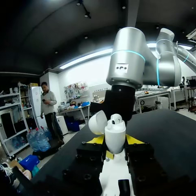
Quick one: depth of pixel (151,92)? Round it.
Approx. 81 inches.

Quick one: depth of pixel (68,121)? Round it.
Approx. 117 inches.

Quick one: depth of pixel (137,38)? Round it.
Approx. 7 inches.

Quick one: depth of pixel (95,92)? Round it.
Approx. 130 inches.

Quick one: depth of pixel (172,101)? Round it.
Approx. 90 inches.

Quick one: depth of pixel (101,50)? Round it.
Approx. 105 inches.

